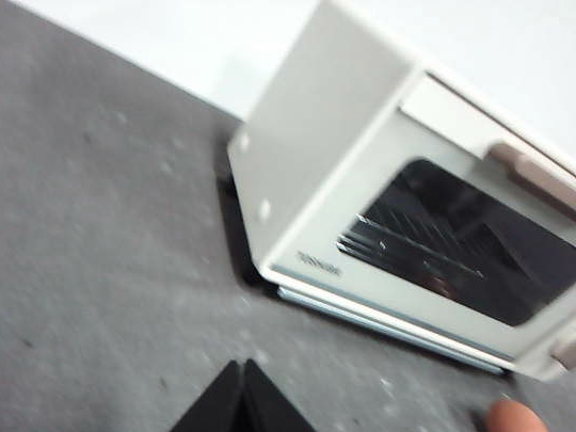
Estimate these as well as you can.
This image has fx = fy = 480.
Check whether the handle at pixel 553,180 sits less than 0.6 meters away from the jaw tips. Reply YES or NO. YES
